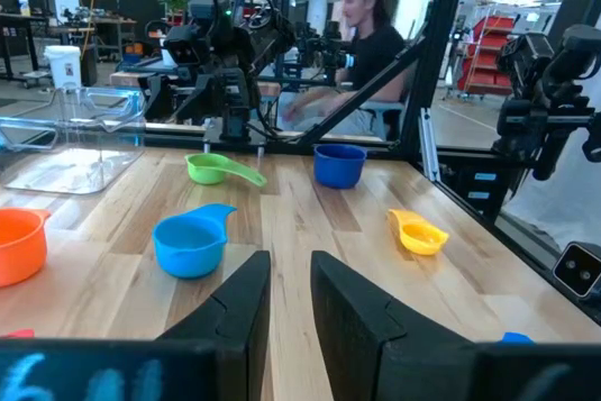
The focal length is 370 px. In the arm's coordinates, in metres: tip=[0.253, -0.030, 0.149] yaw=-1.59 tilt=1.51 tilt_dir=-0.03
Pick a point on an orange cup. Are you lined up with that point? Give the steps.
Orange cup: at (1, 258)
Going straight down, the gripper lands: below the image
Gap right in the image ≈ -0.234 m
Gap up in the image ≈ 0.181 m
Image right, in the arm's axes = (cos(yaw), sin(yaw)) = (cos(-1.59), sin(-1.59)) = (-0.019, -1.000)
Image up, in the arm's axes = (-sin(yaw), cos(yaw)) = (1.000, -0.019)
Move = gap right * image right + gap up * image up = -0.234 * (-0.019, -1.000) + 0.181 * (1.000, -0.019) = (0.185, 0.231) m
Target = tip + move = (0.253, -0.030) + (0.185, 0.231) = (0.438, 0.201) m
Distance to move = sqrt(0.185^2 + 0.231^2) = 0.296 m
Lined up (within 0.02 m)? 0.296 >= 0.02, so no
